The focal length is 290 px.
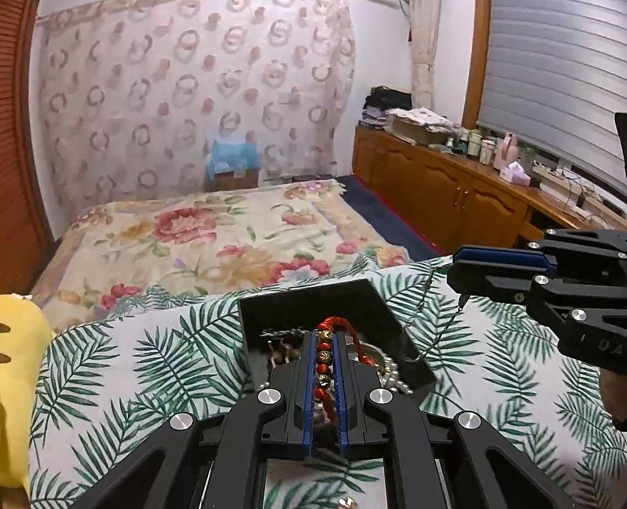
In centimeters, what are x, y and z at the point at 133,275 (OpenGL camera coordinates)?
(-55.9, -5.7, -75.3)

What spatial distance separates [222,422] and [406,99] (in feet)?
7.619

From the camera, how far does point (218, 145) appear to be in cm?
184.0

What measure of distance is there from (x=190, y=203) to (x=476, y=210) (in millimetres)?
1407

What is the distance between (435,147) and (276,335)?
1.676m

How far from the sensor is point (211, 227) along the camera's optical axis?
103.8 centimetres

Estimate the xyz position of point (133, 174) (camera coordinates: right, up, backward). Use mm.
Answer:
(-1254, 570, -1649)

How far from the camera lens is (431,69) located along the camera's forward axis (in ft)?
5.528

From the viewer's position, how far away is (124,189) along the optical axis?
1665mm

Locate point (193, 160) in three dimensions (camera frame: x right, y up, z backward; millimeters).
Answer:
(-844, 671, -1806)

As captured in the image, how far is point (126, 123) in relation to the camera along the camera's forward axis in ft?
4.753

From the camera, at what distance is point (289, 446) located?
6.4 centimetres

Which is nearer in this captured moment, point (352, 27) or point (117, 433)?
point (117, 433)

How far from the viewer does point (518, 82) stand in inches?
47.41

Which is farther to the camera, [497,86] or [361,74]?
[361,74]

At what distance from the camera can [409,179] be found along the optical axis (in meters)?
1.740

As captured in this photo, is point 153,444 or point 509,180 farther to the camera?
point 509,180

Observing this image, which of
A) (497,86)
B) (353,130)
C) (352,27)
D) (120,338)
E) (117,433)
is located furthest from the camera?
(353,130)

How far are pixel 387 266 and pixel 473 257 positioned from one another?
2.494ft

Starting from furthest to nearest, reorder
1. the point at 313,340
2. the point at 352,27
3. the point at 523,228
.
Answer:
the point at 352,27 → the point at 523,228 → the point at 313,340

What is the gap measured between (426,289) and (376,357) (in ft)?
0.521

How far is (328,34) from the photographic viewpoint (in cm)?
163.0

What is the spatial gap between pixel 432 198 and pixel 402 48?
1.438 meters
